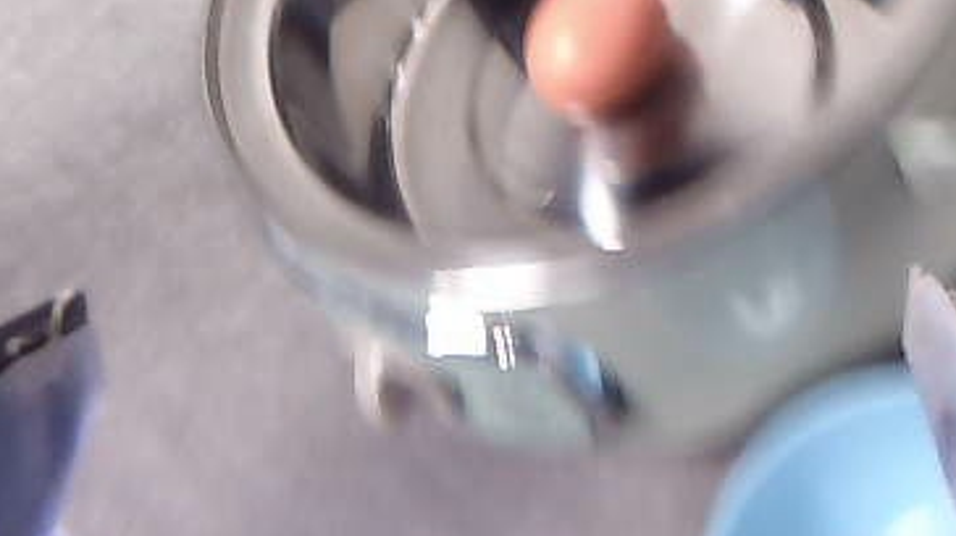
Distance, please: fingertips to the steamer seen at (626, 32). ~10.0 in.
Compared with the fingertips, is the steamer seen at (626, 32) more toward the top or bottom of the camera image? Top.
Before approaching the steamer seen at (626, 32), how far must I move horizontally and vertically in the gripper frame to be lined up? Right: 1.4 in / down: 1.8 in.
